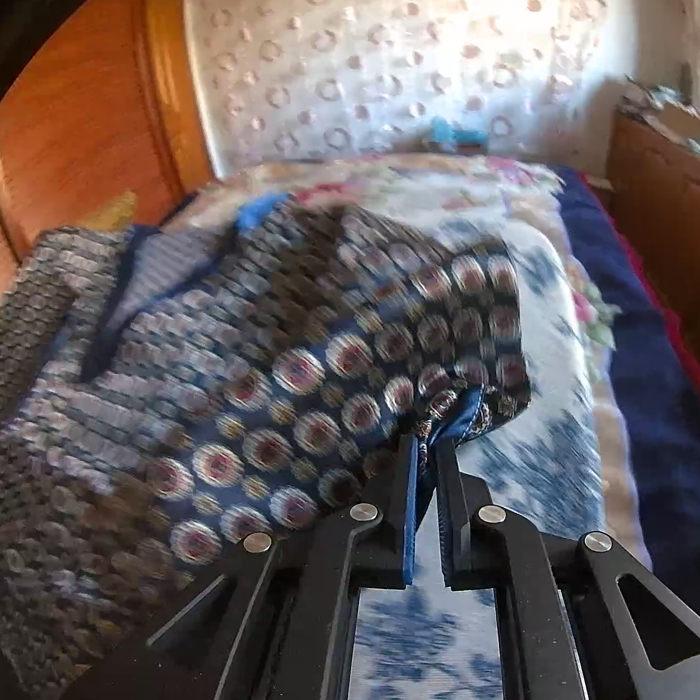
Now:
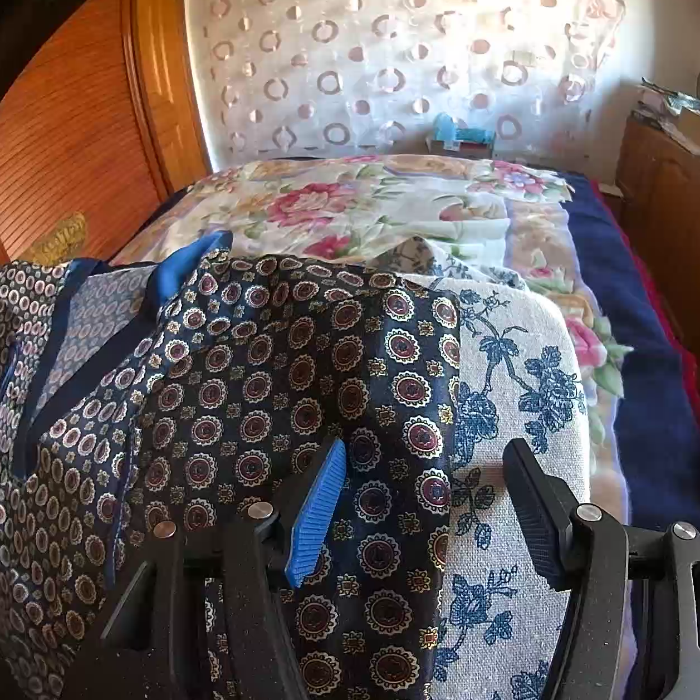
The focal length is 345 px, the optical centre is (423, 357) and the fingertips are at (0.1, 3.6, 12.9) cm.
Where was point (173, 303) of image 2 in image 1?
[258, 234]
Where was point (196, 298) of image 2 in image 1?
[278, 229]
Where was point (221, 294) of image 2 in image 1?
[301, 229]
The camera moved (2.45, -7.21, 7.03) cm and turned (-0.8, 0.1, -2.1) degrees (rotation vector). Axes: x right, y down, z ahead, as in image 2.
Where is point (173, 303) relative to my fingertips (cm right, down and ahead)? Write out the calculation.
Same point in image 1: (258, 234)
Lens distortion: too large to triangulate
Depth by eye ≈ 16.5 cm
Right of the camera ≈ -15.1 cm
Down from the camera ≈ -3.3 cm
From the fingertips = (right, down, depth) - fingertips = (-15.1, -3.3, 16.5) - (0.1, 3.6, 12.9) = (-15.2, -6.9, 3.6) cm
Between the fingers? no
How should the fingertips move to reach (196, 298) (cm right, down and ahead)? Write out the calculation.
Same point in image 1: (278, 229)
Lens distortion: too large to triangulate
Depth by eye ≈ 16.8 cm
Right of the camera ≈ -13.4 cm
Down from the camera ≈ -3.5 cm
From the fingertips = (right, down, depth) - fingertips = (-13.4, -3.5, 16.8) - (0.1, 3.6, 12.9) = (-13.5, -7.1, 3.9) cm
Between the fingers? no
